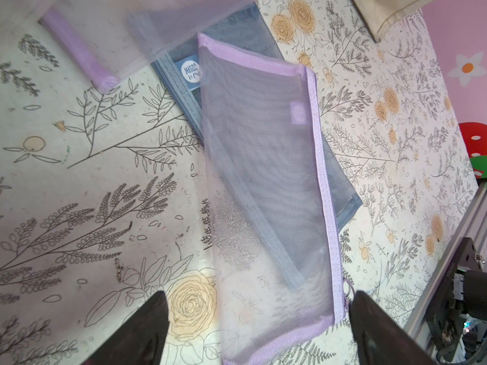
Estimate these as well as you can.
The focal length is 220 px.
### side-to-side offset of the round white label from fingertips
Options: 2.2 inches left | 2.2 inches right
2.2 inches left

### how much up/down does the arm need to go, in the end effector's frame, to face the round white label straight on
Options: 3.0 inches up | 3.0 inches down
3.0 inches up

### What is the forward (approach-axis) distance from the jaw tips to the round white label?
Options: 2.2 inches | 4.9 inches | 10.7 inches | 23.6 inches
4.9 inches

